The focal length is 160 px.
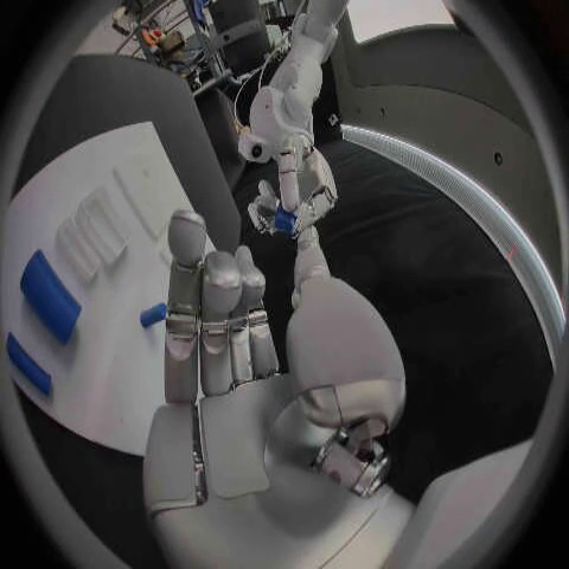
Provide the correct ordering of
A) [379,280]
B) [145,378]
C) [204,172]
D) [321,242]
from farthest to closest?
[321,242]
[379,280]
[204,172]
[145,378]

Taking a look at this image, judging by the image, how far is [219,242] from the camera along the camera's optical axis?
0.46m

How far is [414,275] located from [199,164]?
1138 mm

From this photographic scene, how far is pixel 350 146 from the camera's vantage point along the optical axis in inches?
83.80

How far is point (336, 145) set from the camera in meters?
2.30

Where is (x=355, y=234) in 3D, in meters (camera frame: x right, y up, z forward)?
(0.551, 0.294, 1.076)

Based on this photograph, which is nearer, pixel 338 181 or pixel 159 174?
pixel 159 174

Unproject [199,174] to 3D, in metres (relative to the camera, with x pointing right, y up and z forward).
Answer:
(-0.240, 0.264, 0.406)

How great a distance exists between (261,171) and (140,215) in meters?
2.54

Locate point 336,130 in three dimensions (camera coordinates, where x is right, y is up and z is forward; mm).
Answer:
(1057, 2297, 2373)

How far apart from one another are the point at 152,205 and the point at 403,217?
1.48 meters

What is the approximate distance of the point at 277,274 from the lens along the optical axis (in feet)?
3.48

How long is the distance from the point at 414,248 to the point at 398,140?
1.36m

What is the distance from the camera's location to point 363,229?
1074 mm

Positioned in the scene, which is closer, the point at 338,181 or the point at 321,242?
the point at 321,242

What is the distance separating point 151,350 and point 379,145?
268.6 cm

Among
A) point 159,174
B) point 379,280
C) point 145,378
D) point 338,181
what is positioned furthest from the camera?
point 338,181

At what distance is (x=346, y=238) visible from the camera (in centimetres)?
107.5

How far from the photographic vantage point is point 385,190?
125.2 cm

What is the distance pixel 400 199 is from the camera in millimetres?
1130

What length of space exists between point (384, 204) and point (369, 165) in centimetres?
79.8

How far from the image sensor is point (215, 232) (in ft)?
1.46

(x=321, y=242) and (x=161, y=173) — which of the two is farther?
(x=321, y=242)
